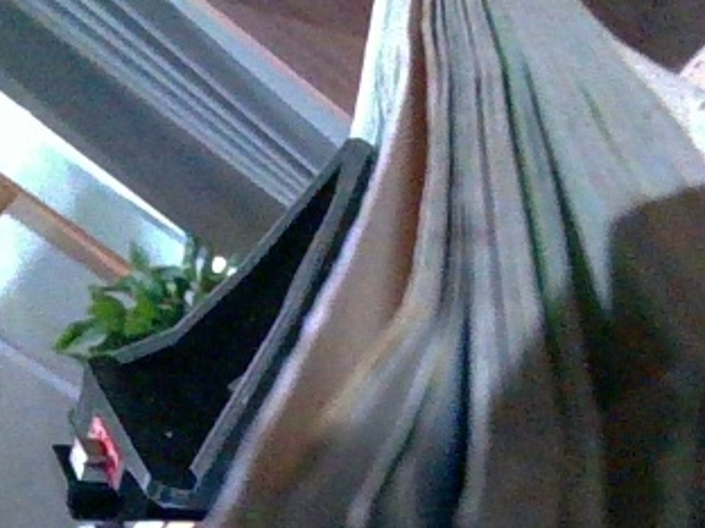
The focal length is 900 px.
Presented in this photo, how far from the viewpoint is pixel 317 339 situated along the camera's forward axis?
6.9 centimetres

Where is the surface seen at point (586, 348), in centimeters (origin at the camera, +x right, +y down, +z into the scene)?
(1.8, 0.7, 6.9)

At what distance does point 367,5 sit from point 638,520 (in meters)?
0.75

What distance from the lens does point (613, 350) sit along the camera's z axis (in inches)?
2.72

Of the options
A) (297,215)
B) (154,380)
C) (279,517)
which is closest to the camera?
(279,517)

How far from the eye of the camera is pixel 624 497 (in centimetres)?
6.4

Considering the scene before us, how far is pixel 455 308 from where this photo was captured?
69 mm

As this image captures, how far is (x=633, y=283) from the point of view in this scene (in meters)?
0.07

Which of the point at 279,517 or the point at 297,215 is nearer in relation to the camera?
the point at 279,517

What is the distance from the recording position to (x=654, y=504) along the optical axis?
0.209 feet

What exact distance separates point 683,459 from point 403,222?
29 mm

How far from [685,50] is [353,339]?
2.539 feet

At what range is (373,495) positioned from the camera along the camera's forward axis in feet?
0.20

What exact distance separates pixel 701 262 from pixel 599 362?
0.01 m

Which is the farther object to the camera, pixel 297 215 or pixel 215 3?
pixel 215 3

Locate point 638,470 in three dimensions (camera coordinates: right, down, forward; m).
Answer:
(0.021, 0.015, 0.065)

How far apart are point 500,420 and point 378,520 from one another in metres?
0.01

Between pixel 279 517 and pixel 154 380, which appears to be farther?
pixel 154 380

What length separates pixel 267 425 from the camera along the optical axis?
6.5cm

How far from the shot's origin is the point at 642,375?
6.7 cm

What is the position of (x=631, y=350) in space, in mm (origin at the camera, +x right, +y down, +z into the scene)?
(22, 7, 68)

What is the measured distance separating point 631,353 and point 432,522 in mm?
21

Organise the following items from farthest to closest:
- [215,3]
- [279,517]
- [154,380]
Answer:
[215,3]
[154,380]
[279,517]
